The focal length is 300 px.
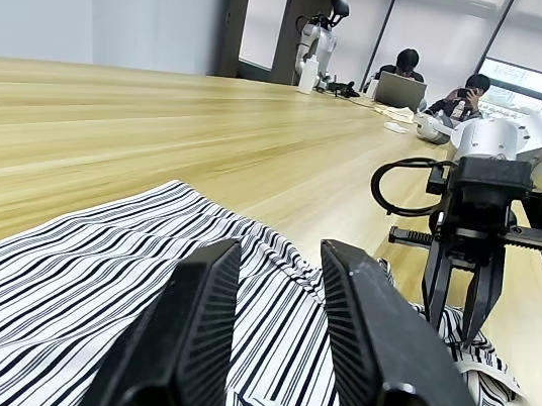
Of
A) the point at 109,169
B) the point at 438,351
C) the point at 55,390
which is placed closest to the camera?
the point at 438,351

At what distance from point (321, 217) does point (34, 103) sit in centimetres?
49.5

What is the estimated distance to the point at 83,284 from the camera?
0.235 m

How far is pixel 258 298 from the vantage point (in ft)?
0.853

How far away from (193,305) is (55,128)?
1.696 ft

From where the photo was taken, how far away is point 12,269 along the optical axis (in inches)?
9.10

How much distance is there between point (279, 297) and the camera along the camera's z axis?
0.267 metres

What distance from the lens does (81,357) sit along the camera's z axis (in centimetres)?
18.7

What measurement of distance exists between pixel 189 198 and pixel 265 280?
15.7 centimetres

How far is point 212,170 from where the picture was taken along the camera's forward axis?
482mm

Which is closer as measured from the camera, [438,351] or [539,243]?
[438,351]

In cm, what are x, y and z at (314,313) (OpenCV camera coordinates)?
(3.9, 9.9, 26.2)

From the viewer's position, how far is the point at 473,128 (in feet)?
0.876

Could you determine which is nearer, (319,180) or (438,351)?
(438,351)

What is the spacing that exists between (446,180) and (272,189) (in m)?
0.262

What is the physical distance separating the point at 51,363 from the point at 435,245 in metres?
0.270

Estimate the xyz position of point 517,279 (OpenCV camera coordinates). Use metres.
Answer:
(0.360, 0.111, 0.419)

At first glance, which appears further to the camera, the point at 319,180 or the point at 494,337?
the point at 319,180

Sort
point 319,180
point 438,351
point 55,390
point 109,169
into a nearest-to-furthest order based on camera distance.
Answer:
point 438,351 < point 55,390 < point 109,169 < point 319,180

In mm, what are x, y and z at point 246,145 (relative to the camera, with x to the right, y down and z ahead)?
(-48, -112, 625)

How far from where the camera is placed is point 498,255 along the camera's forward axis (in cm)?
21.1

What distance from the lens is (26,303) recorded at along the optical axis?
21.0 cm

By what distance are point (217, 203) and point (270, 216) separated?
0.069 meters
